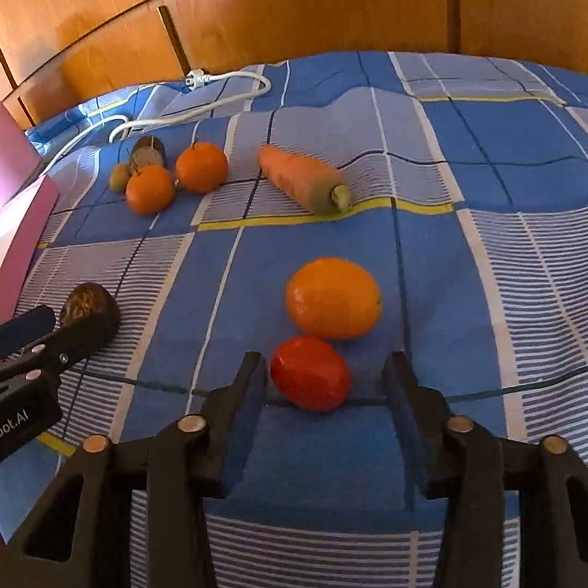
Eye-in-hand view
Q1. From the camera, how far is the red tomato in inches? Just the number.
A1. 4.4

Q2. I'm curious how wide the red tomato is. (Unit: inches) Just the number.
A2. 1.2

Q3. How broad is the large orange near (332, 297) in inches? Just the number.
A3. 1.5

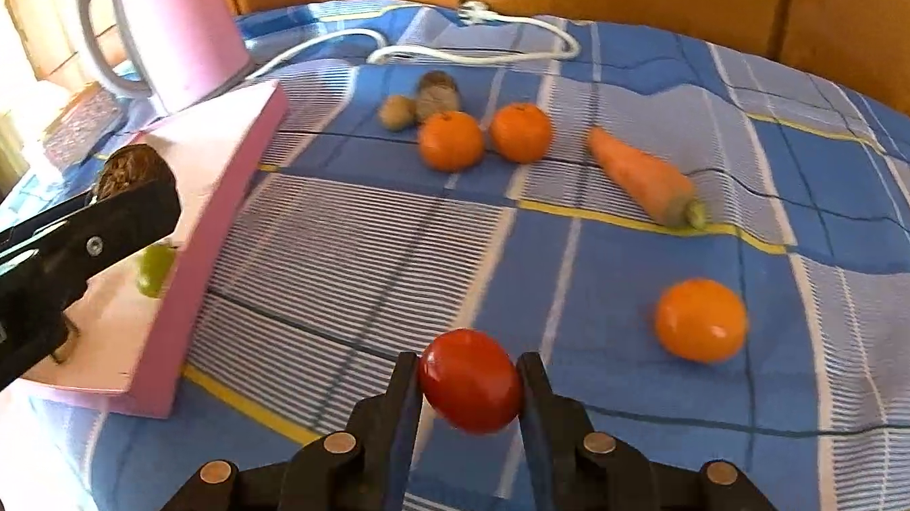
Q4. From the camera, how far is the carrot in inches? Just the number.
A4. 7.6

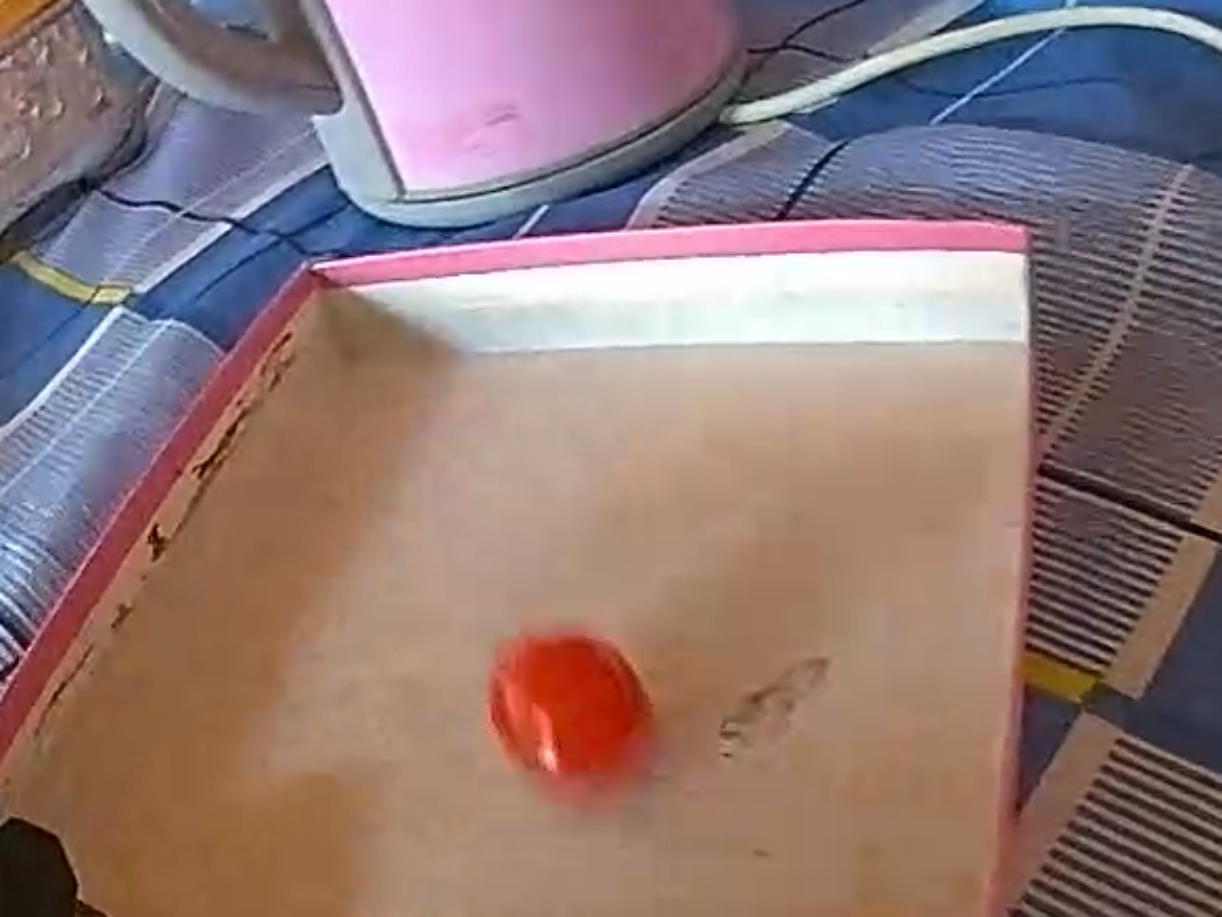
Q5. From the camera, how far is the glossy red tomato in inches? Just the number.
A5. 8.6

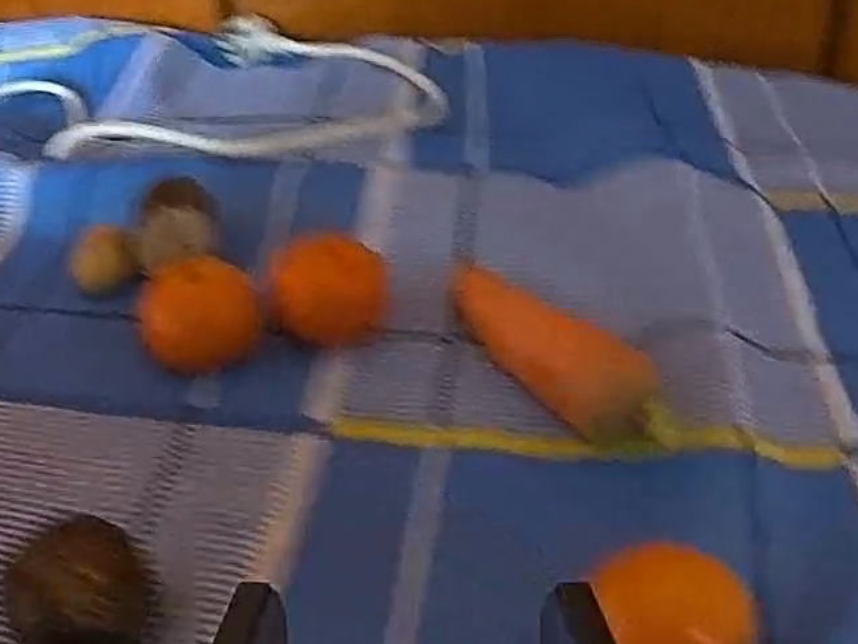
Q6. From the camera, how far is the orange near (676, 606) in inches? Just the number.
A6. 6.5

